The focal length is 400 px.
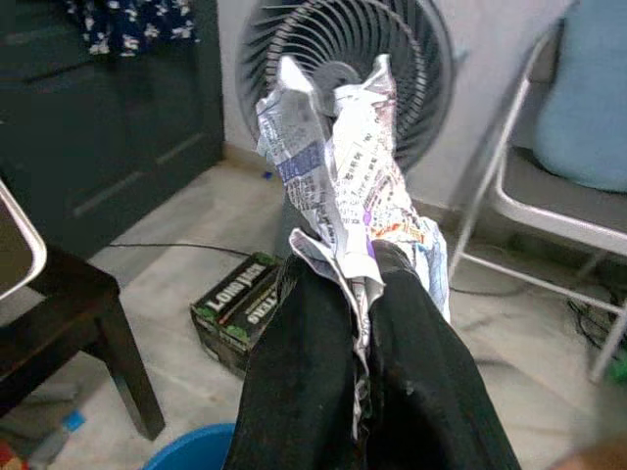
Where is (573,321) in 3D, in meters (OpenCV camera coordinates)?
(0.703, 0.244, 1.069)

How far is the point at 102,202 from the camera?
1.085 meters

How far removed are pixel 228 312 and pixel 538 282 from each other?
0.743 meters

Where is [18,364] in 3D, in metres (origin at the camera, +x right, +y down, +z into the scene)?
(-0.319, 0.145, 0.432)

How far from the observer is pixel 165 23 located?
3.331 feet

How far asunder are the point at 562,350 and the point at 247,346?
793 mm

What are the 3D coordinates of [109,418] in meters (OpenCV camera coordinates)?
(-0.414, 0.382, 0.810)

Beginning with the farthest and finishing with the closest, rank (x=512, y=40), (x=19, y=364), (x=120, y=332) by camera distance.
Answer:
(x=512, y=40) > (x=120, y=332) > (x=19, y=364)

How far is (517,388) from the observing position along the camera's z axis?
0.920 metres

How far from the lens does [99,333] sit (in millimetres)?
547

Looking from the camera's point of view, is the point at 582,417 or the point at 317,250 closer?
the point at 317,250

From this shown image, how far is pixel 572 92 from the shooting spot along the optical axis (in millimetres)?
892

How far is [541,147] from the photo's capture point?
95.0 centimetres

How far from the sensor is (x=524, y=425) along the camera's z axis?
85.8 cm

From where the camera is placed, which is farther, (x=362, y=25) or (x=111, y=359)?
(x=111, y=359)

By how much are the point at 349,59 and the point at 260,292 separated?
1.861 ft

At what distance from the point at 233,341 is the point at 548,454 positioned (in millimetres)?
689

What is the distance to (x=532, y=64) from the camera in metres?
0.944

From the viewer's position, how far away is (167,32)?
1030 mm

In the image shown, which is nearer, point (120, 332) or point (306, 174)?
point (306, 174)

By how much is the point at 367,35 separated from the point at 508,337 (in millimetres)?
883

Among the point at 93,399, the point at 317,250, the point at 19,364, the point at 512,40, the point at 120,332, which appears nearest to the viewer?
the point at 317,250

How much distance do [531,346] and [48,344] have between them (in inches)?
40.59
